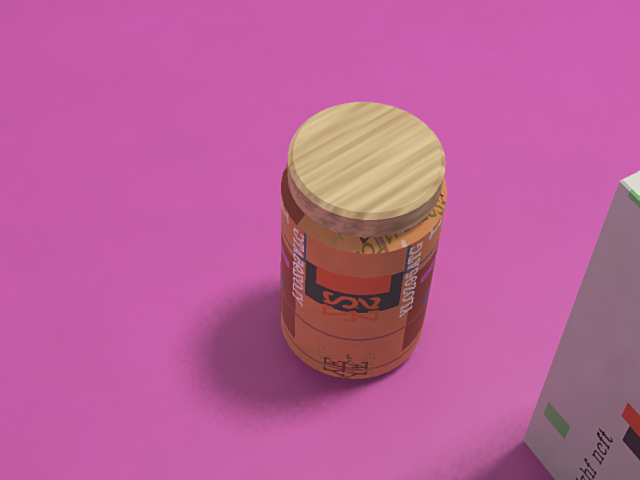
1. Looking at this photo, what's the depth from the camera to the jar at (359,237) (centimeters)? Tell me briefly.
Estimated at 43.7 centimeters.
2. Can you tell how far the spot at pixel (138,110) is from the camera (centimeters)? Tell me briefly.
Approximately 62.3 centimeters.
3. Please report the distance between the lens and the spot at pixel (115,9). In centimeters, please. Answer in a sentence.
The spot at pixel (115,9) sits about 67.5 centimeters away.
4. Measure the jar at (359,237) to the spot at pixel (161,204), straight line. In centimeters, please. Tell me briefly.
Straight line: 17.7 centimeters.
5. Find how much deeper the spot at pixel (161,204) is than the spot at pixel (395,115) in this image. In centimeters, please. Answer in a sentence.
The spot at pixel (161,204) is 12.6 centimeters farther back.
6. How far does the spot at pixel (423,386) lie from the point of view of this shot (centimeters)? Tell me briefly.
Depth: 51.9 centimeters.
